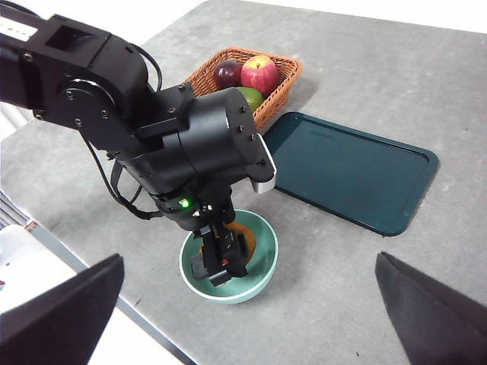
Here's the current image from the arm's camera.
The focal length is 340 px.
width across the red apple at (259, 75):
7.1cm.
the green fruit depth estimate:
58.8cm.
the red apple at (259, 75) depth value:
60.3cm.
